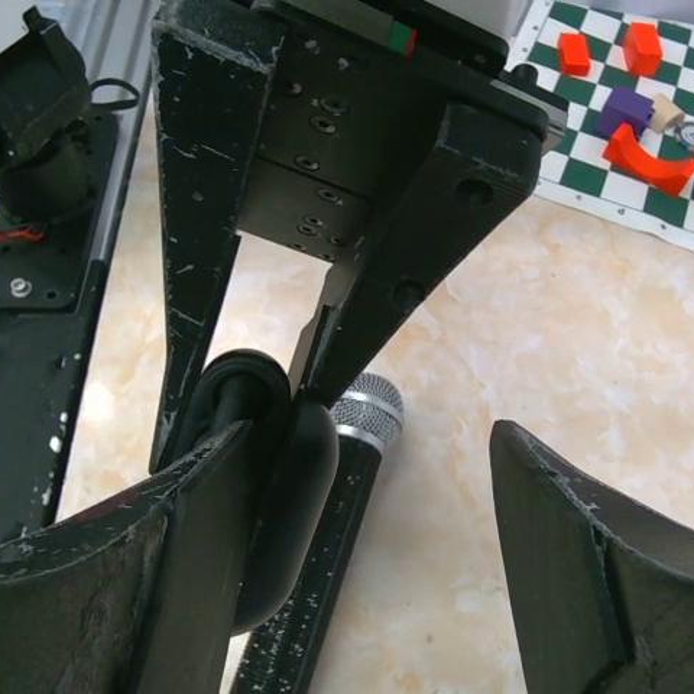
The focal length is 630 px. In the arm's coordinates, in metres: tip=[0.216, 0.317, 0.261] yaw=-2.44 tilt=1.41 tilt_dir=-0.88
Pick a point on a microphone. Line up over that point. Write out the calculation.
Microphone: at (369, 412)
Where the gripper would land: (334, 598)
Offset right in the image ≈ 0.016 m
Offset up in the image ≈ 0.101 m
Image right, in the arm's axes = (cos(yaw), sin(yaw)) = (cos(-2.44), sin(-2.44)) = (-0.764, -0.645)
Image up, in the arm's axes = (-sin(yaw), cos(yaw)) = (0.645, -0.764)
Move = offset right × image right + offset up × image up = 0.016 × (-0.764, -0.645) + 0.101 × (0.645, -0.764) = (0.053, -0.087) m
New position = tip + move = (0.216, 0.317) + (0.053, -0.087) = (0.269, 0.230) m
Distance to move = √(0.053² + (-0.087)²) = 0.102 m
Already lined up (within 0.02 m)? 0.102 ≥ 0.02, so no
